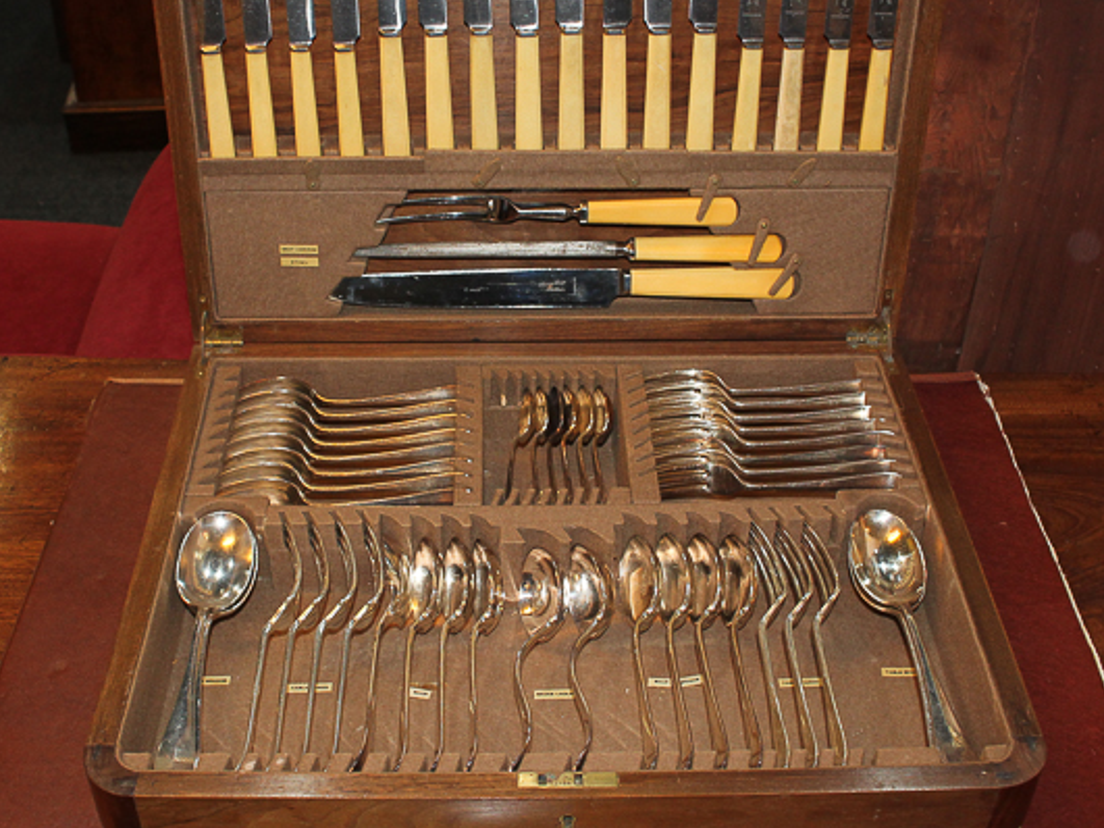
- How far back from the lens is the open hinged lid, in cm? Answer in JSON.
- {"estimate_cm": 110.0}
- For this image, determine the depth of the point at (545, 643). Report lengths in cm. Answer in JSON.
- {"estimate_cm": 101.5}
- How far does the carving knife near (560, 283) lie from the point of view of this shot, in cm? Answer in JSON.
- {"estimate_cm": 112.7}
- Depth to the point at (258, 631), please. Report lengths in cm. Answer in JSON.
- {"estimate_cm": 102.4}
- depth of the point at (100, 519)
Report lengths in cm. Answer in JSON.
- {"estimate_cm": 108.9}
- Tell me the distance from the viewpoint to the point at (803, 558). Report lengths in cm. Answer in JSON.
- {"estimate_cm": 101.8}
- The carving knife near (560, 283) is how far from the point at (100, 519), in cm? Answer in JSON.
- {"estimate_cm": 31.8}
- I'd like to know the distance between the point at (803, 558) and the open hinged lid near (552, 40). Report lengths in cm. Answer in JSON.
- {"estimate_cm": 34.7}
